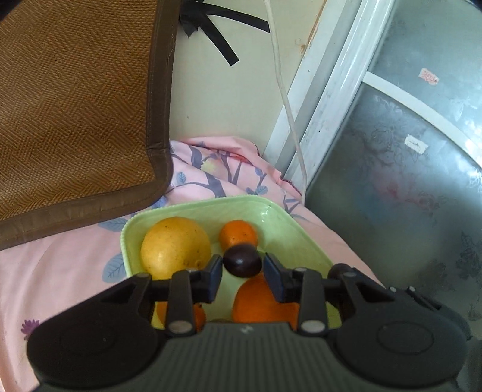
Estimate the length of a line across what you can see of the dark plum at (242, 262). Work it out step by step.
Physical size ≈ 2.4 cm
Opposite edges: (238, 244), (247, 278)
Size in the image = √((247 - 238)² + (278 - 244)²) = 35 px
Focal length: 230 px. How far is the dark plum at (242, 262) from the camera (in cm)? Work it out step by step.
Distance = focal length · physical size / size in the image = 230 · 2.4 / 35 = 15.8 cm
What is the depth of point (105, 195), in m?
0.245
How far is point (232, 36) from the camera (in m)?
0.269
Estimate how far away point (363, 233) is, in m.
0.392
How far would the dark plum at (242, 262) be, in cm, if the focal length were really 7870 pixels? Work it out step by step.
Distance = focal length · physical size / size in the image = 7870 · 2.4 / 35 = 539.7 cm
